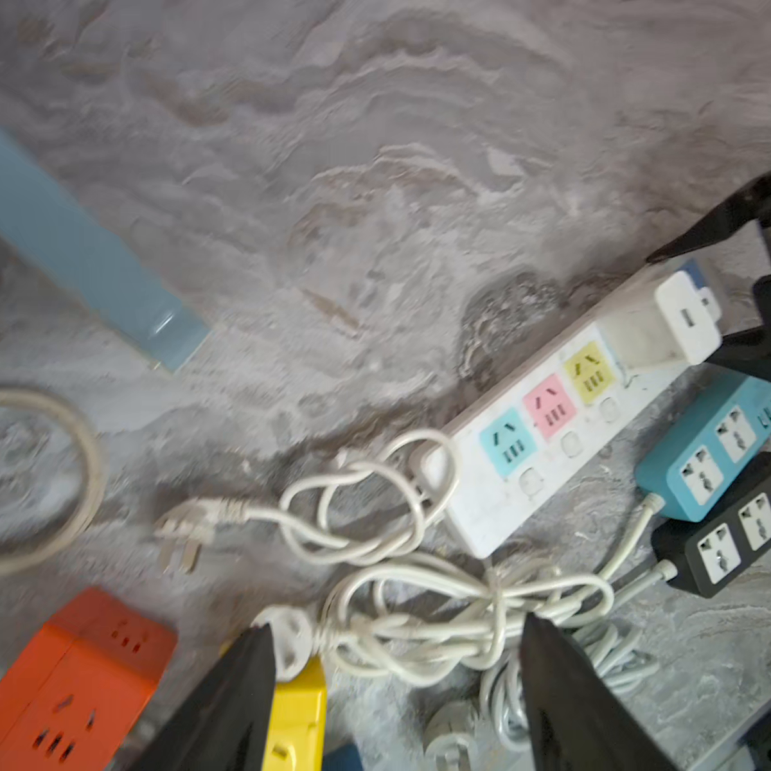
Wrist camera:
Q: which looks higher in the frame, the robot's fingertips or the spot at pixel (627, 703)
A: In the frame, the robot's fingertips appear higher than the spot at pixel (627, 703).
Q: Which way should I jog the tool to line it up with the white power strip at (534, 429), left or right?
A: Pretty sure it's right.
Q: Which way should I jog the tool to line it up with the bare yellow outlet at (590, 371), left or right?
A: Pretty sure it's right.
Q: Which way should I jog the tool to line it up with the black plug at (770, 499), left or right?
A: Pretty sure it's right.
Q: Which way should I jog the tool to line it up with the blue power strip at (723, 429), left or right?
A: Pretty sure it's right.
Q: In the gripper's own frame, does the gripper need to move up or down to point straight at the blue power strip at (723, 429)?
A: It's down in the gripper's frame.
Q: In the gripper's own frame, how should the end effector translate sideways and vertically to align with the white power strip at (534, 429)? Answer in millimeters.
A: Move 96 mm right and 70 mm down.
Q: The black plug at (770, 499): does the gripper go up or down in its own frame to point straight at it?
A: Move down.
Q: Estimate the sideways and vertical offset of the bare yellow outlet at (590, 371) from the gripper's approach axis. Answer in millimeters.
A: Go 143 mm right and 43 mm down.
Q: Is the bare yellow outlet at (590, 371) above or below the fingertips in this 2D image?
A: In the 2D image, the bare yellow outlet at (590, 371) is above the fingertips.
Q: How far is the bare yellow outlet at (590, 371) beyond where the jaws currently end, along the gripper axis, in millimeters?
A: 230 mm.
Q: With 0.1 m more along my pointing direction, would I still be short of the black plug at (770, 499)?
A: yep
